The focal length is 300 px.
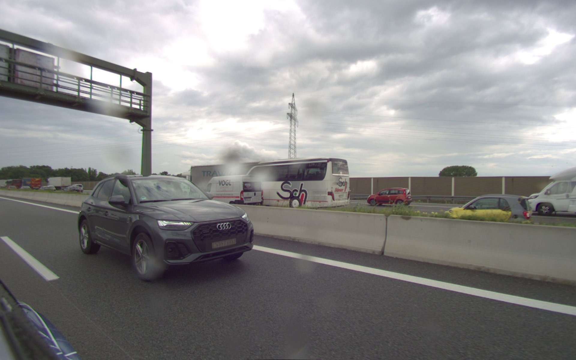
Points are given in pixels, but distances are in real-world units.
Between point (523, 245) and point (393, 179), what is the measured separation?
3760 cm

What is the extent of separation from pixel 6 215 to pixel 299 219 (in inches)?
644

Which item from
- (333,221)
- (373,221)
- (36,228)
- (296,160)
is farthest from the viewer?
(296,160)

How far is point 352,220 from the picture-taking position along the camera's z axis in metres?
6.71

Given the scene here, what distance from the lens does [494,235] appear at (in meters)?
5.00

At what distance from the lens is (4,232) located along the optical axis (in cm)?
968

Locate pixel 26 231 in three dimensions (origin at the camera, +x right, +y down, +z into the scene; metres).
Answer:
(-8.27, 1.65, 9.64)

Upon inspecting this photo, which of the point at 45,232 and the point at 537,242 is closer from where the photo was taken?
the point at 537,242

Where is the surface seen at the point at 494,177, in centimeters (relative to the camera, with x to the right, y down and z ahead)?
(2422, -15, 3430)

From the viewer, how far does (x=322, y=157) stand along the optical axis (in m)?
19.5

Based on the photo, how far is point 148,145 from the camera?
18.6 meters

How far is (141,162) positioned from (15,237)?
34.8 feet

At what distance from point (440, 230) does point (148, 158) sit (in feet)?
57.0

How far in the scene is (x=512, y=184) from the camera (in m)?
33.3

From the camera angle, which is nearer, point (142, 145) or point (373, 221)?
point (373, 221)

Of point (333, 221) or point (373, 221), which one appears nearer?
point (373, 221)

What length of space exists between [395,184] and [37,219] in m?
37.7

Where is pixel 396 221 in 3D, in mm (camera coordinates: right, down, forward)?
(2299, 839, 6073)

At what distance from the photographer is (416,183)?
128ft

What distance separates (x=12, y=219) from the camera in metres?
13.3

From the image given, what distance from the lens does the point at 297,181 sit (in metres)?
20.5

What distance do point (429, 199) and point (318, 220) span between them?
83.9 ft

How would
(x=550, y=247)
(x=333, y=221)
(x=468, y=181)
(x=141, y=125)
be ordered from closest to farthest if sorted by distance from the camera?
(x=550, y=247) → (x=333, y=221) → (x=141, y=125) → (x=468, y=181)
